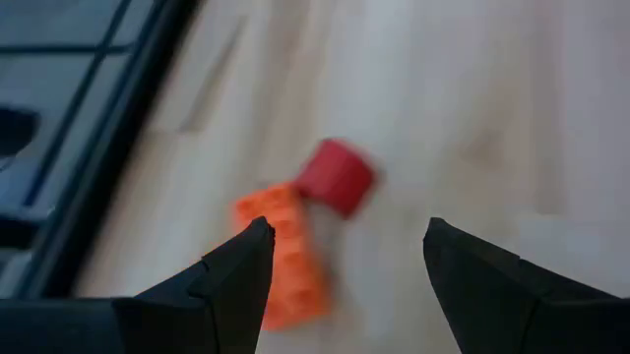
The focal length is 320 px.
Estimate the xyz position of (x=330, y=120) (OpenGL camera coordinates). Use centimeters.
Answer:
(0.7, 3.4, -18.3)

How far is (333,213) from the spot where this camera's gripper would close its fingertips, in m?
0.053

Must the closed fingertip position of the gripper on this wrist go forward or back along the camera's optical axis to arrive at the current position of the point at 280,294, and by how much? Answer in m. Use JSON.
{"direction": "forward", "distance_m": 0.025}

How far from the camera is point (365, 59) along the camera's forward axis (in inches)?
7.59

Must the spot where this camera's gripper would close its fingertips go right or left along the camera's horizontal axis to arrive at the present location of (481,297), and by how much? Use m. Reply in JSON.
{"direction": "right", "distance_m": 0.028}

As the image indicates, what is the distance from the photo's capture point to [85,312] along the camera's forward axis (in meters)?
0.036

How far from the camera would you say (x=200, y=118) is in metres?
0.203

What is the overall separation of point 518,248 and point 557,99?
8.1cm

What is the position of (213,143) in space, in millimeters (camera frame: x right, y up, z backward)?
(-64, 23, -194)

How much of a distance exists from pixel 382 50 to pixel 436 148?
0.072 metres

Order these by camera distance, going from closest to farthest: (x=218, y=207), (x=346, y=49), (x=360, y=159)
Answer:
1. (x=360, y=159)
2. (x=218, y=207)
3. (x=346, y=49)

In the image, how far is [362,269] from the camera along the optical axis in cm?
15.0

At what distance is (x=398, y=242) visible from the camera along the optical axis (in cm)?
15.1

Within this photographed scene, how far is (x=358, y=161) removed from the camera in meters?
0.156

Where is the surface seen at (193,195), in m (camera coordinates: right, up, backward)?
(-0.072, -0.009, -0.183)

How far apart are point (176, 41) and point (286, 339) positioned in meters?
0.214

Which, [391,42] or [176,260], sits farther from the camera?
[391,42]

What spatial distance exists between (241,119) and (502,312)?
16.8 centimetres

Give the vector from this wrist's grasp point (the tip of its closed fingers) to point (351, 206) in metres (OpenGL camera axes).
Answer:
(0.007, 0.006, -0.049)

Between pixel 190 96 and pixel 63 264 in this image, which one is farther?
pixel 190 96

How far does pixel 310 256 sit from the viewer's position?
144 mm

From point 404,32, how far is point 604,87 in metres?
0.107

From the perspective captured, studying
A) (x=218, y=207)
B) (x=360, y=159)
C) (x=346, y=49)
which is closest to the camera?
(x=360, y=159)

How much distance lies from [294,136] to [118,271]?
0.407 feet

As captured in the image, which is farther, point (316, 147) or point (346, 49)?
point (346, 49)

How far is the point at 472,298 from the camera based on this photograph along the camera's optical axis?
7.7 cm

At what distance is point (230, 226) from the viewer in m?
0.172
